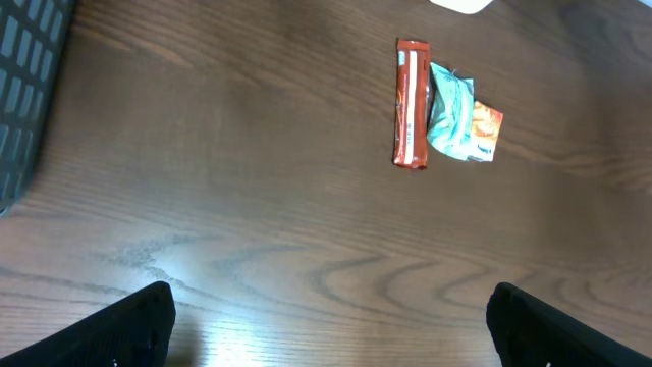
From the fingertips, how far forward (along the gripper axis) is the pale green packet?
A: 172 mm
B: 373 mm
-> B
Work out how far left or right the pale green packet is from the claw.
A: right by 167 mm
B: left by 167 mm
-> A
